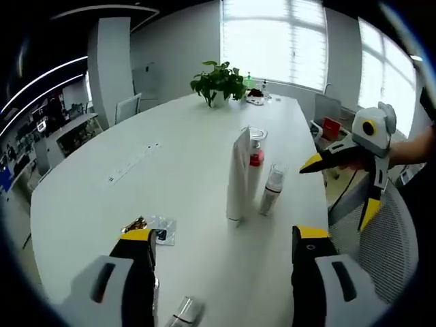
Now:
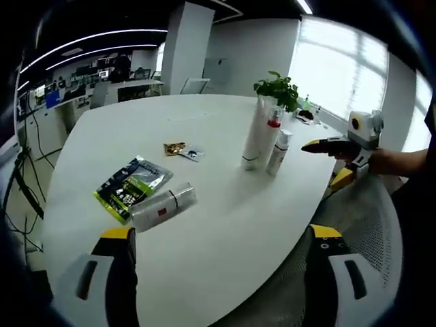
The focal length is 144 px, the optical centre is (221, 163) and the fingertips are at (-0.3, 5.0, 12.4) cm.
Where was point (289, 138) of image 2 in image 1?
[283, 177]
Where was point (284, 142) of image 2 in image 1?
[277, 182]
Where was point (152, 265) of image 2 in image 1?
out of view
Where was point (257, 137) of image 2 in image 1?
[240, 191]
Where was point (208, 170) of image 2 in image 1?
[191, 252]
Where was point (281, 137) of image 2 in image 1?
[273, 177]
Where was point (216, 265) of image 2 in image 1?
out of view
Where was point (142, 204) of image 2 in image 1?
out of view
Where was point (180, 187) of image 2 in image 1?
[180, 306]
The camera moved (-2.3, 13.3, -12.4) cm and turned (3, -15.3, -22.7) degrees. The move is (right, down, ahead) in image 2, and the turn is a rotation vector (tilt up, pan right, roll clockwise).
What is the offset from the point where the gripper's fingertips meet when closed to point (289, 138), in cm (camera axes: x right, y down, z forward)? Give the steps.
Match in image 1: (283, 177)
Lens distortion: small
Without the rotation = (283, 177) rotated by (-3, 15.3, 22.7) degrees = (321, 223)
Shift in y = 223 - 138 = 85 px
Pixels from centre = 223 - 163 = 60 px
Depth = (focal length * move down - pixels from centre * move ahead) / shift = (144 * 13.3 - 60 * (-12.4)) / 85 = (1915.2 - (-744)) / 85 = 2659.2 / 85 = 31.3 cm
Right of the camera ≈ 16.1 cm
Down from the camera ≈ -5.8 cm
Offset = (right, down, depth) - fingertips = (16.1, -5.8, 31.3) - (-0.3, 5.0, 12.4) = (16.4, -10.8, 18.9) cm
Is that point where the fingertips would close? no
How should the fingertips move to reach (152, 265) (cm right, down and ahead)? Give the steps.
Match in image 1: out of view, so can't triangulate
Estimated depth ≈ 15.0 cm
Right of the camera ≈ -9.8 cm
Down from the camera ≈ 14.6 cm
Offset = (right, down, depth) - fingertips = (-9.8, 14.6, 15.0) - (-0.3, 5.0, 12.4) = (-9.5, 9.6, 2.6) cm
Is that point where the fingertips would close? no
